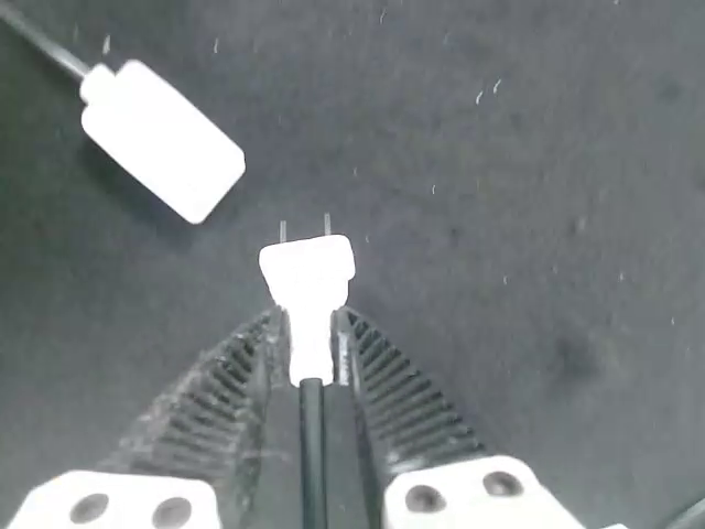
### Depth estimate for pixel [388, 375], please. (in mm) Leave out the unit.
103

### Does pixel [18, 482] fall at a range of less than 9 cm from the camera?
no

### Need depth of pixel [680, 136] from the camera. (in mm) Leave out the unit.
255

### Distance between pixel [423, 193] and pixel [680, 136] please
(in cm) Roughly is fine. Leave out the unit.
14

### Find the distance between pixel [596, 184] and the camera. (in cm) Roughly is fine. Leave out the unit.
24

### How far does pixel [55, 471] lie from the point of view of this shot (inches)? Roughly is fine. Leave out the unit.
8

